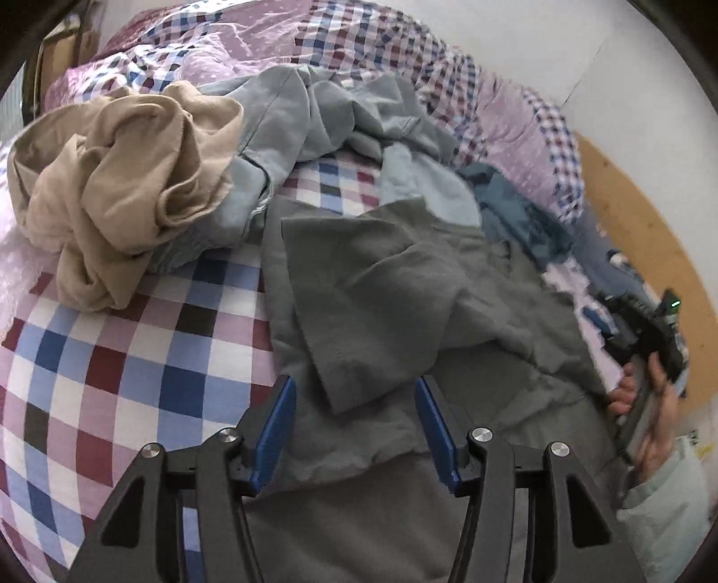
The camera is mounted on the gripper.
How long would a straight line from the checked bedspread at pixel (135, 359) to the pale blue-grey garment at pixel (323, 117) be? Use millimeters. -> About 336 millimeters
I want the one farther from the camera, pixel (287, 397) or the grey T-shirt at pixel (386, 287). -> The grey T-shirt at pixel (386, 287)
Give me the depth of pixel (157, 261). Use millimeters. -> About 146 millimeters
